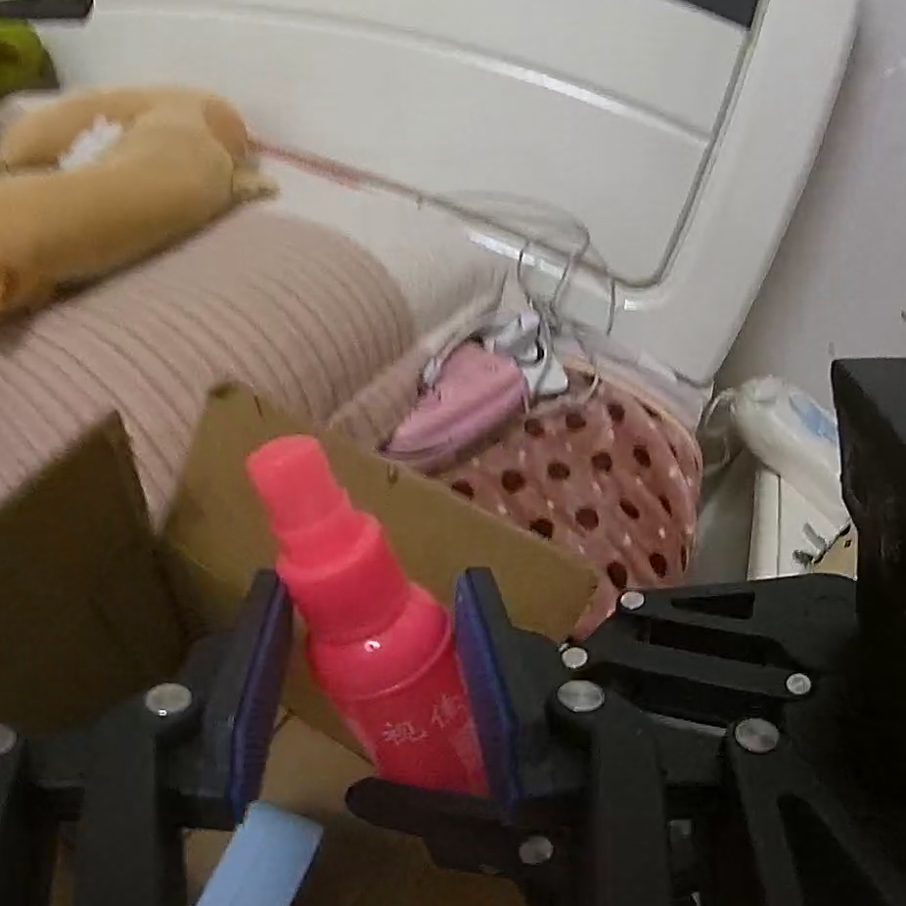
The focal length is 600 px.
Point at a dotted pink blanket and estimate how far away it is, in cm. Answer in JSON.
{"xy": [582, 481], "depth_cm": 41.8}
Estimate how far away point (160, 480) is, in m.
0.301
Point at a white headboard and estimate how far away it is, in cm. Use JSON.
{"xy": [474, 22], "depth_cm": 44.9}
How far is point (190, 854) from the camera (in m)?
0.221
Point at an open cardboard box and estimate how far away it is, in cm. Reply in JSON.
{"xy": [22, 600], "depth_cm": 16.8}
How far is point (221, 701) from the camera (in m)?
0.078
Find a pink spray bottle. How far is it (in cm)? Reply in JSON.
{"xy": [378, 627], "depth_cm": 10.9}
